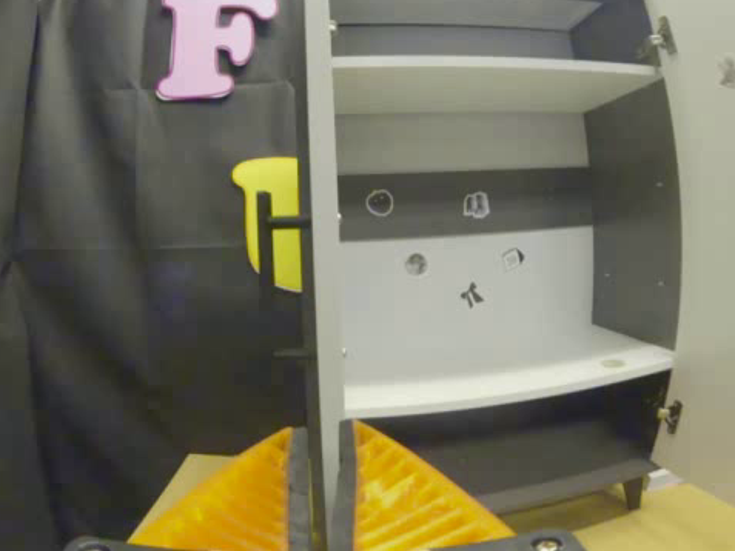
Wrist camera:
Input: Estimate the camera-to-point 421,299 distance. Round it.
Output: Approx. 36 in.
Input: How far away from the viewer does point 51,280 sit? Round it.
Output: Approx. 39 in.
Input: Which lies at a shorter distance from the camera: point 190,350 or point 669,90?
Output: Point 669,90.
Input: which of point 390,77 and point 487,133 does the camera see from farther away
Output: Point 487,133.
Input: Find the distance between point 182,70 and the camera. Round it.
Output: Approx. 41 in.
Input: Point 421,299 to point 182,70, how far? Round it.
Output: Approx. 33 in.
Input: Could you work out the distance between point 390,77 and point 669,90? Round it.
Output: Approx. 17 in.
